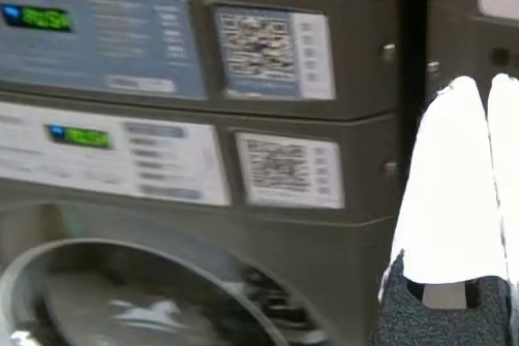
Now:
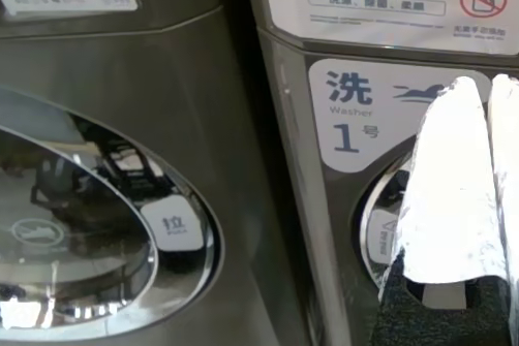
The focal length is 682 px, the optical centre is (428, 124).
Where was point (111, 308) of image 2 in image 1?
out of view
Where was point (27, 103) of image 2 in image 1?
[238, 263]
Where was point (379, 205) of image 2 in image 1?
out of view
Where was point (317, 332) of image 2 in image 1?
out of view
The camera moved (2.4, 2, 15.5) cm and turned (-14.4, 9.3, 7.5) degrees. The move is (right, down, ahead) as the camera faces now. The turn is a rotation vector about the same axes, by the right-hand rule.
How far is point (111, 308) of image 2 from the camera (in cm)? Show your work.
In image 1: out of view, so can't triangulate
Estimated depth ≈ 89.4 cm
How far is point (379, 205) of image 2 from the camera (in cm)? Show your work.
In image 1: out of view, so can't triangulate
Estimated depth ≈ 69.7 cm
